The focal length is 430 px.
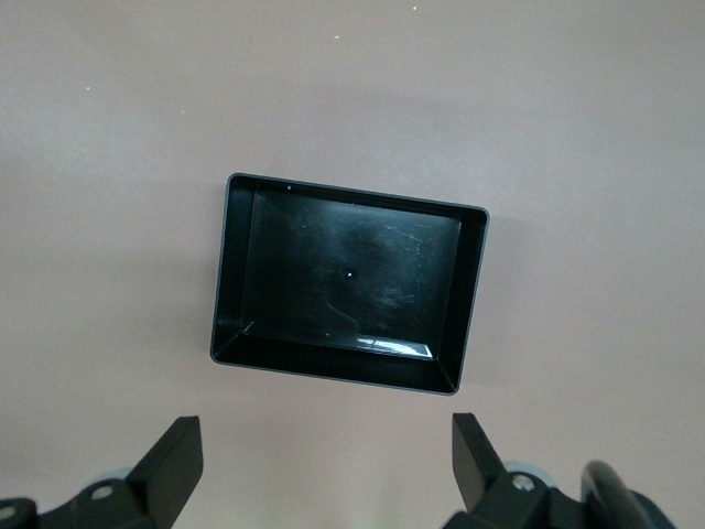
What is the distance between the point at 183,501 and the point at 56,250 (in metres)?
0.630

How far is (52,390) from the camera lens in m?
0.647

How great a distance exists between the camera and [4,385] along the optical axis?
0.647 meters

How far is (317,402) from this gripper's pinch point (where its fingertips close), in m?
0.501

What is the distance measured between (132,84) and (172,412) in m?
0.482

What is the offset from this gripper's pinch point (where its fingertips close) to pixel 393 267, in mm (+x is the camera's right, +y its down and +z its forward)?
(64, -58, 433)

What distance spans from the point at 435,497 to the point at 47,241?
2.294 ft

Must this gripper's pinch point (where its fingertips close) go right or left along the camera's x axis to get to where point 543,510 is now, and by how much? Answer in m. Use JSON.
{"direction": "right", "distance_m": 0.053}

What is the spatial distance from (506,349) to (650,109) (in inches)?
15.29

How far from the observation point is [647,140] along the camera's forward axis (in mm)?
586

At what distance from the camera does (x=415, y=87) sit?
0.585 metres

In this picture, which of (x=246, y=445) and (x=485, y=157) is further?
(x=246, y=445)

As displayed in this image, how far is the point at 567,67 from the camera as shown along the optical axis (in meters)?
0.577

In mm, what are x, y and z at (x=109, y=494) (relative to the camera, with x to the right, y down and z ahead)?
(-59, 55, 102)

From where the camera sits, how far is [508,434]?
64.3 centimetres

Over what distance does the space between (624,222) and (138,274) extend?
70.5 cm

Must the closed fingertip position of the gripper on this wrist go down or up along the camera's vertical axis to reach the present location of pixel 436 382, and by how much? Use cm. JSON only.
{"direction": "down", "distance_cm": 8.7}

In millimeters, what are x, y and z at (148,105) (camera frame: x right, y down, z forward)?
(-291, -226, 595)

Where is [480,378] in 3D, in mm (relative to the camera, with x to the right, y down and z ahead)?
(187, 167, 633)

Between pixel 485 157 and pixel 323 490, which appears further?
pixel 323 490

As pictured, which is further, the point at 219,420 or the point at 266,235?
the point at 219,420

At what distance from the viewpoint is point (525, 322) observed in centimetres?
62.2

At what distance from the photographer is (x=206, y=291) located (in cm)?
62.5

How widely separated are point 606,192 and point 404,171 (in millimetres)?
286

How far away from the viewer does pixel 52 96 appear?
1.952ft
